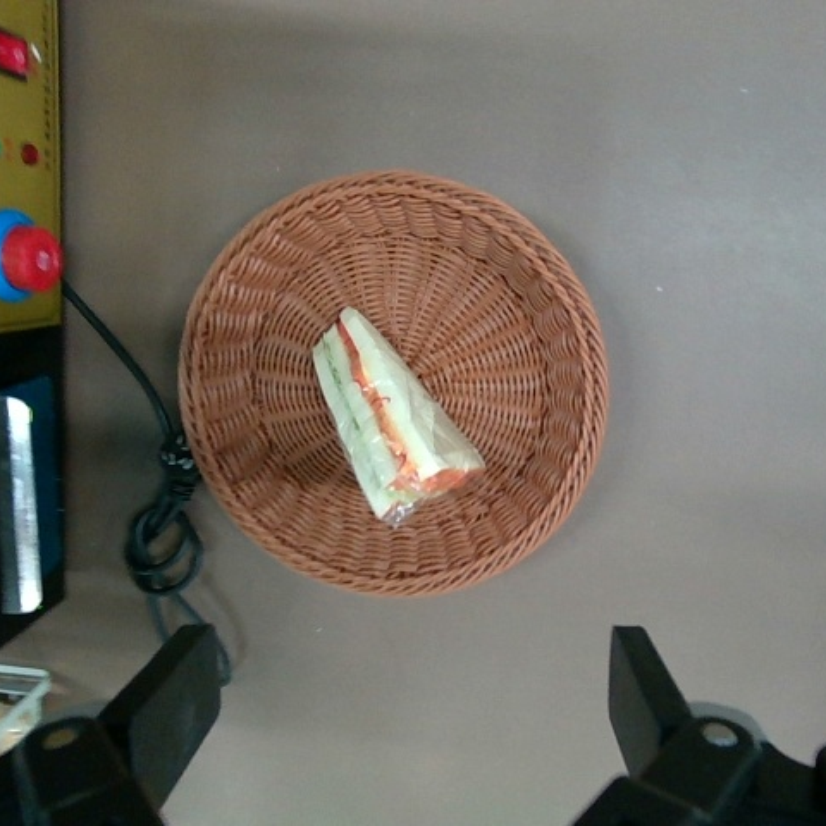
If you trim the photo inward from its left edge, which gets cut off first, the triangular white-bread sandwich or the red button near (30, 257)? the red button
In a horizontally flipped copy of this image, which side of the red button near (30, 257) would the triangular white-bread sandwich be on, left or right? left
